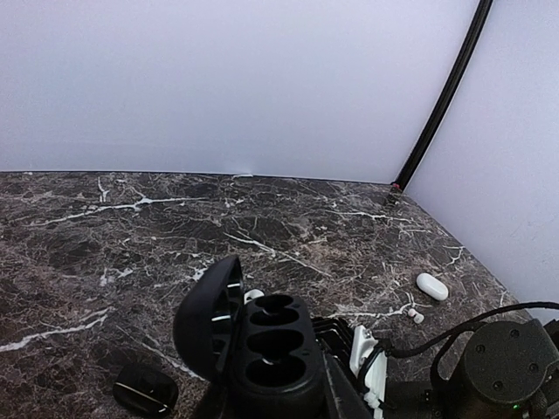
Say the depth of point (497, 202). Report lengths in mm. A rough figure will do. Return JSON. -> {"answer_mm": 676}
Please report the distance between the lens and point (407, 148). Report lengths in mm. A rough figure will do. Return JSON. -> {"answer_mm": 871}
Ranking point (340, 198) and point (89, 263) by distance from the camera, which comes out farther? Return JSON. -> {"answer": "point (340, 198)"}
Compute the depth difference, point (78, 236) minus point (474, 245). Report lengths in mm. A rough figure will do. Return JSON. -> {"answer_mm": -409}
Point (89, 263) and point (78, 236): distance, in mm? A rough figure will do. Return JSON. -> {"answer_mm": 50}
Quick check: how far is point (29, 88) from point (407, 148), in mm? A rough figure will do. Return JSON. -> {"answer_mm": 970}
